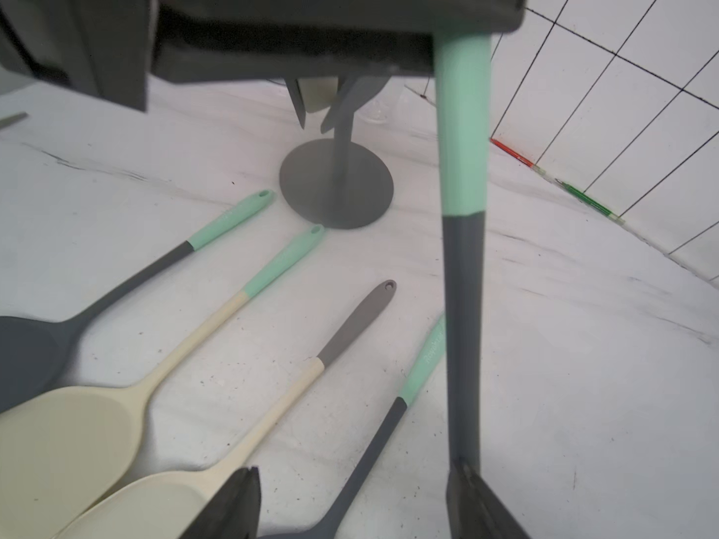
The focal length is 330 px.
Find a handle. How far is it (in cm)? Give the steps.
Location: (251, 204)
Endpoints: (190, 243), (273, 191)
Size in pixels = sqrt((273 - 190)^2 + (243 - 191)^2) = 98 px
Real size: about 10.5 cm
Distance = focal length * real size / size in pixels = 330 * 10.5 / 98 = 35.4 cm
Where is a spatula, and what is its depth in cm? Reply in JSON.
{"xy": [31, 466], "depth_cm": 21.9}
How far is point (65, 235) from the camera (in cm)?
32.7
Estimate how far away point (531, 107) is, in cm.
45.9
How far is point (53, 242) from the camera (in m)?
0.322
